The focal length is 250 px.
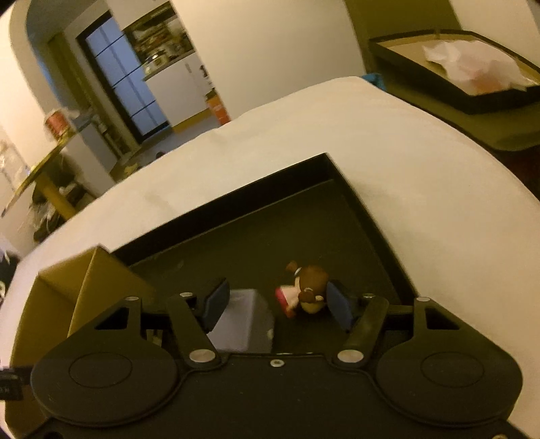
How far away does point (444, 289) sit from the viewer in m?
0.133

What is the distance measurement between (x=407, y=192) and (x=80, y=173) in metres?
1.792

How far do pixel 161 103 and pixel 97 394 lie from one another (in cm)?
266.1

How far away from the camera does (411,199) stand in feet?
0.636

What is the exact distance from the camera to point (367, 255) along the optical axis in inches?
6.91

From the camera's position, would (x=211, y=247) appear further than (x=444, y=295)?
Yes

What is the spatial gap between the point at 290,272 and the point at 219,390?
148 mm

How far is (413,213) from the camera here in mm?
184

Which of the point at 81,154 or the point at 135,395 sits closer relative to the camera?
the point at 135,395

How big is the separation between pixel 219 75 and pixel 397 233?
132.7 cm

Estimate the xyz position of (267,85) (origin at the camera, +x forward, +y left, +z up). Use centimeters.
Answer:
(125.1, 5.0, 75.7)

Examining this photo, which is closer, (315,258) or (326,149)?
(315,258)

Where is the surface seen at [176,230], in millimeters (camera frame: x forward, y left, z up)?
(252, 107, -8)

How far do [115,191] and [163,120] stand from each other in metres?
2.583

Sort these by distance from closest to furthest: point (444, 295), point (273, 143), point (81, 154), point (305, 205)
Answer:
1. point (444, 295)
2. point (305, 205)
3. point (273, 143)
4. point (81, 154)

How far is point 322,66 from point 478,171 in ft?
4.340

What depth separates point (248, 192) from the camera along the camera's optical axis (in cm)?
24.0

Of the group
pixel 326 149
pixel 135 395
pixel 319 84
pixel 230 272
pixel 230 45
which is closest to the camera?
pixel 135 395

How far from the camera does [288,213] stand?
23.4cm

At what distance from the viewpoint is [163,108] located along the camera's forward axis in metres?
2.162

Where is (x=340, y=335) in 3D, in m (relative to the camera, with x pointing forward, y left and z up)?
(0.144, -0.040, -0.071)

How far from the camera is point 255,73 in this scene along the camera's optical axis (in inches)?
46.88

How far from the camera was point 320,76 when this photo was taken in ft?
4.100
